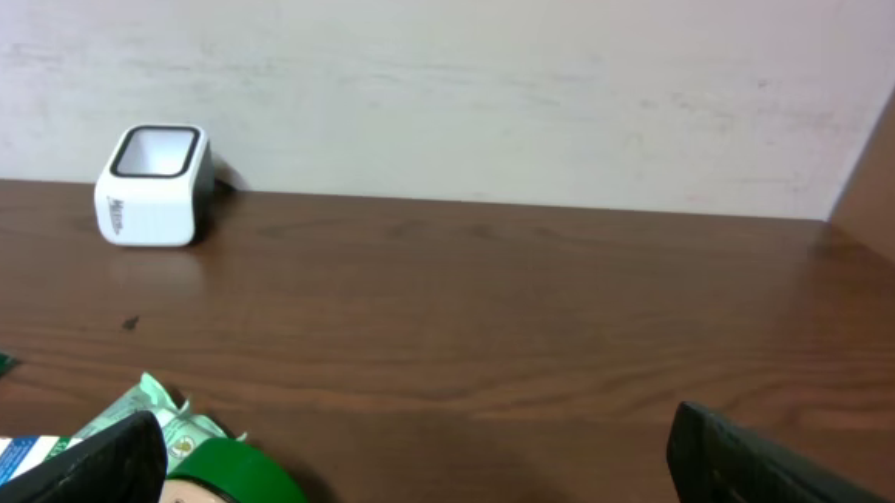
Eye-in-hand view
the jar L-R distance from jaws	Left by 7 cm.
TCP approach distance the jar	7 cm.
